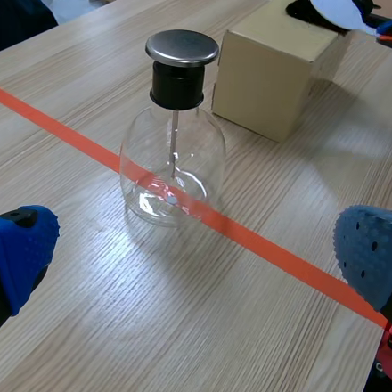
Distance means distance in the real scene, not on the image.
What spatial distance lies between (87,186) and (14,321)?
144 mm

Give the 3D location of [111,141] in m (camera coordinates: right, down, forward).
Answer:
(-0.096, -0.061, 0.394)

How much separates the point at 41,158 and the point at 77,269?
14.8 cm

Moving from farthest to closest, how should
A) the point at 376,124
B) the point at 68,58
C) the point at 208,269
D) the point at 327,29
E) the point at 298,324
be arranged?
the point at 68,58
the point at 376,124
the point at 327,29
the point at 208,269
the point at 298,324

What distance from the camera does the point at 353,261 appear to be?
0.103 m

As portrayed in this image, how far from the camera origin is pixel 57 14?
6.191 feet

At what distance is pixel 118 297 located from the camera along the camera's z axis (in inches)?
10.83

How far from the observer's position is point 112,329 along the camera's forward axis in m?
0.258

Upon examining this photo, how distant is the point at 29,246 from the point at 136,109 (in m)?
0.366

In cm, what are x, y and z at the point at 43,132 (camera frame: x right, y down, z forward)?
(-17.8, -7.4, 39.6)

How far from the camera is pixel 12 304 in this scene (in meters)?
0.088

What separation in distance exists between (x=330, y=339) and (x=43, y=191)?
11.33 inches

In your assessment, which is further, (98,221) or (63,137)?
(63,137)

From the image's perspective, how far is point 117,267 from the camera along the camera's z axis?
0.959 ft

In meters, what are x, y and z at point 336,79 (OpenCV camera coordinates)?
(0.200, -0.165, 0.517)

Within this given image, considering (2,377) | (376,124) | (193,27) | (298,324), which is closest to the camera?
(2,377)

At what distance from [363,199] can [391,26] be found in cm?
19.3

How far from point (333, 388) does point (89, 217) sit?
0.240 meters

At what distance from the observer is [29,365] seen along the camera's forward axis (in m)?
0.236

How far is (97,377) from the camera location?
0.236 m

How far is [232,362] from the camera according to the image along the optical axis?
0.252m

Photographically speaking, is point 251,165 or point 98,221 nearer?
point 98,221

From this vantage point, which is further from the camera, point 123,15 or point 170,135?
point 123,15
